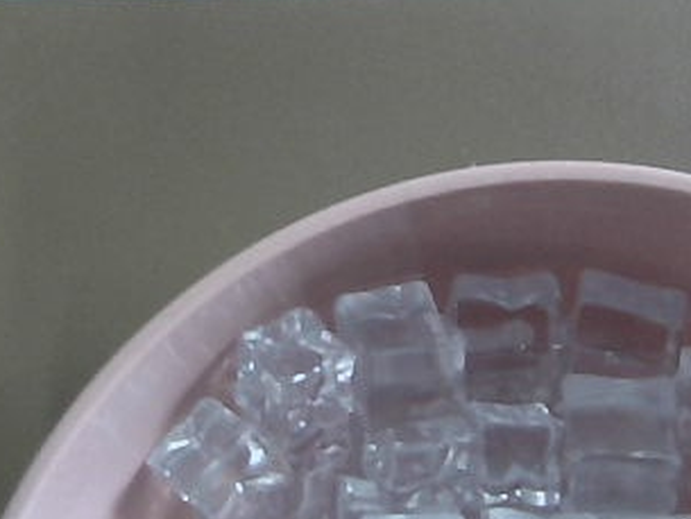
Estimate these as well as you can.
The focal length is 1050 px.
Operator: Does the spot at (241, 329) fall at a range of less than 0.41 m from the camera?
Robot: yes
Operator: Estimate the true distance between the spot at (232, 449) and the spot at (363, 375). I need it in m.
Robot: 0.031 m
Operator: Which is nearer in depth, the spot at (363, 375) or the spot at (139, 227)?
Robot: the spot at (363, 375)
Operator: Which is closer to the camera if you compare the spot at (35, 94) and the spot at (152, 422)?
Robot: the spot at (152, 422)
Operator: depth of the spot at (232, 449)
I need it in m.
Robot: 0.219 m
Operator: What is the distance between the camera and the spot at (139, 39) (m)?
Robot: 0.276 m
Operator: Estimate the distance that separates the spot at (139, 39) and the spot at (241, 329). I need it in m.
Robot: 0.105 m
